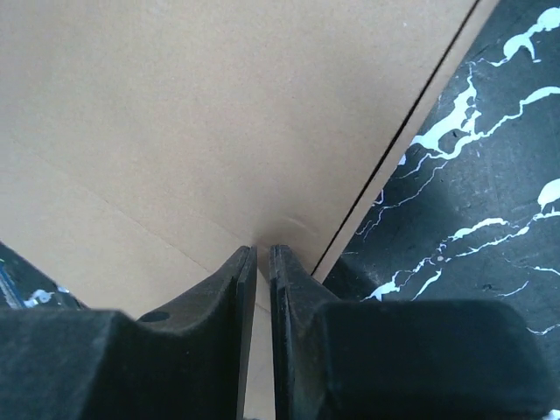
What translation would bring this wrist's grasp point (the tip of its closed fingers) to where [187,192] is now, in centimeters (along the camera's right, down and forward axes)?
(-3.5, -2.7, 1.2)

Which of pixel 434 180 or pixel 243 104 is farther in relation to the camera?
pixel 434 180

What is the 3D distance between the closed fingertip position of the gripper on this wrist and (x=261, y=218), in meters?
0.015

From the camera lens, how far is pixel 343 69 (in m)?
0.128

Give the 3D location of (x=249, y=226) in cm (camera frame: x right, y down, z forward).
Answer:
(-1.4, 0.6, 15.6)

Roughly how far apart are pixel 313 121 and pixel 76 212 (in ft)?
0.453

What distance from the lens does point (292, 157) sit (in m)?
0.142

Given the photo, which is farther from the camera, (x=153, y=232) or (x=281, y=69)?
(x=153, y=232)

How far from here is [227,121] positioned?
0.482 feet

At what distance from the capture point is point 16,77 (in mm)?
178

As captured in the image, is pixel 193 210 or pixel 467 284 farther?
pixel 467 284

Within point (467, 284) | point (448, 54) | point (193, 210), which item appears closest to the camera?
point (448, 54)

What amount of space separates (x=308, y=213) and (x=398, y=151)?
0.043 metres

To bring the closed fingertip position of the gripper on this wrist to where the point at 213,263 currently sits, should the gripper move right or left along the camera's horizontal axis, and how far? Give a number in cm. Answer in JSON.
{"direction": "left", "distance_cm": 2.5}

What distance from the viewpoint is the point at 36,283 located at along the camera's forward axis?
0.315 m

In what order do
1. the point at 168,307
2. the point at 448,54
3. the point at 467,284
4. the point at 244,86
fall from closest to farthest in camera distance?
the point at 168,307 < the point at 448,54 < the point at 244,86 < the point at 467,284

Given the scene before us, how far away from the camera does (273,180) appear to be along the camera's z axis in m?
0.147

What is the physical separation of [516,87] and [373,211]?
89mm

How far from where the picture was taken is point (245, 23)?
13.5cm

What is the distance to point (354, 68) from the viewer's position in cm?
12.6

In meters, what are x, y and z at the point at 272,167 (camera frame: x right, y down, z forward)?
(-0.003, -0.019, 0.146)

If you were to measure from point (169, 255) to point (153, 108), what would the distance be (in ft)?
0.232

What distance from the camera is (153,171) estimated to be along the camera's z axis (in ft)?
0.539

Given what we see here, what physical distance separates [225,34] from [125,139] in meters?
0.069

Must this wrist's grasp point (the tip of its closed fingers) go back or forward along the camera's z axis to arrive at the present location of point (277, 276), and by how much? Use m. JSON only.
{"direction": "back", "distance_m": 0.039}

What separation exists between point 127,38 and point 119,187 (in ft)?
0.227

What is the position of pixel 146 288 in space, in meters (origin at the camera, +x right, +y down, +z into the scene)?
(-0.072, 0.040, 0.183)
